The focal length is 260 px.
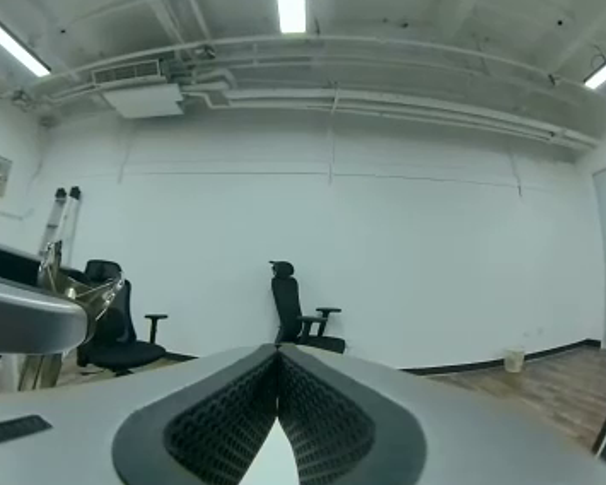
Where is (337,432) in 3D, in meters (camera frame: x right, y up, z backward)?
(0.012, -0.061, -0.073)

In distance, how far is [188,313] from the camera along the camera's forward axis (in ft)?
8.194

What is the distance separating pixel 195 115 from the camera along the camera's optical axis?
109.11 inches

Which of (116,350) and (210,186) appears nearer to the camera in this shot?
(116,350)

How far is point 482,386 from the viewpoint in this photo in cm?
212.8

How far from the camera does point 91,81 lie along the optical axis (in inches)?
86.04

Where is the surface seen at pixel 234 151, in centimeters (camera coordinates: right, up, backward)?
(-77.2, 103.5, -273.8)

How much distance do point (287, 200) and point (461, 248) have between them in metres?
2.035

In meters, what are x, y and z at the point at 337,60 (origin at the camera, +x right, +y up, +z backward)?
(0.404, 1.952, -2.385)

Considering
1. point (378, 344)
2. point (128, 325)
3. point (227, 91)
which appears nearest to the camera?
point (128, 325)

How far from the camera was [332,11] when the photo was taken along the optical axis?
218.9cm

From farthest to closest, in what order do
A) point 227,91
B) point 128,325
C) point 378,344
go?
point 378,344
point 227,91
point 128,325

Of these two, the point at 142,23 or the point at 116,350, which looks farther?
the point at 142,23

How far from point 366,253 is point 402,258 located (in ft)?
1.307

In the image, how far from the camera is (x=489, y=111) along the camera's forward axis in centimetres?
239.1

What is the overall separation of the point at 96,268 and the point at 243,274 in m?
1.359

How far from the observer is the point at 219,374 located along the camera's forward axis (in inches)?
3.27

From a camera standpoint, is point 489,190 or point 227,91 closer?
point 227,91

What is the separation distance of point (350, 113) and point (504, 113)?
6.061 ft

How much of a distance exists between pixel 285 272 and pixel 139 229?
5.690ft

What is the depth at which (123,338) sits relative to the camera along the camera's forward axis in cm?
172.8

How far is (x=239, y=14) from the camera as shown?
200.2 cm

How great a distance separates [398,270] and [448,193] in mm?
1105
